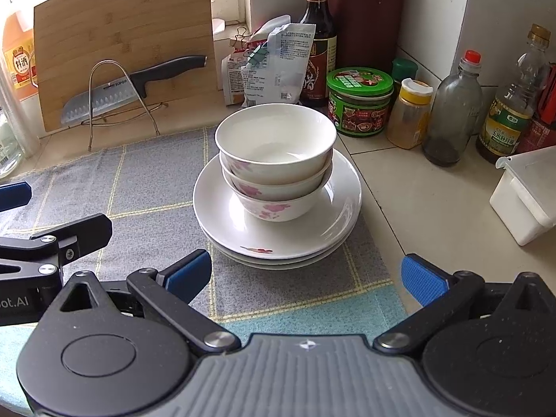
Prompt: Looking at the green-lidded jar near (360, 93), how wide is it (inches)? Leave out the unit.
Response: 3.6

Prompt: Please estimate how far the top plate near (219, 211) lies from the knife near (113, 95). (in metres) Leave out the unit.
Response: 0.296

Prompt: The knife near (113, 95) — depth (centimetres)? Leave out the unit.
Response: 39.6

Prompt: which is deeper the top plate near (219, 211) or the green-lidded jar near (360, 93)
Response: green-lidded jar

